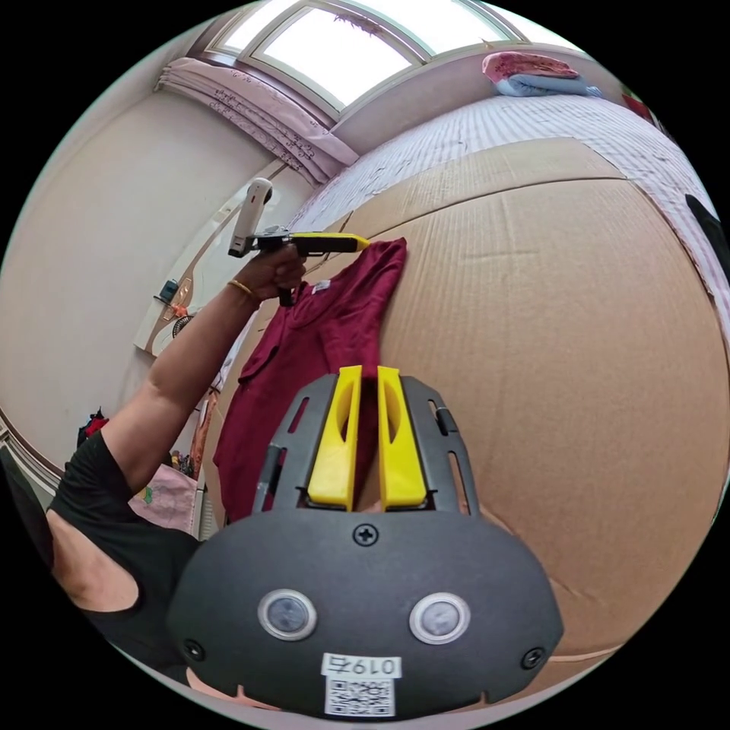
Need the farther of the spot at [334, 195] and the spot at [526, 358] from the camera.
the spot at [334, 195]
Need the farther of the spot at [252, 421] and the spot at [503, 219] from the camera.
the spot at [252, 421]
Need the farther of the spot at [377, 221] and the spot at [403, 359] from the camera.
the spot at [377, 221]
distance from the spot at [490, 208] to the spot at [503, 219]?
about 6.9 centimeters
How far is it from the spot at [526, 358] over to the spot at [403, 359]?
about 19.7 centimeters
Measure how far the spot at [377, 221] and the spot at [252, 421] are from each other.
about 89.1 centimeters
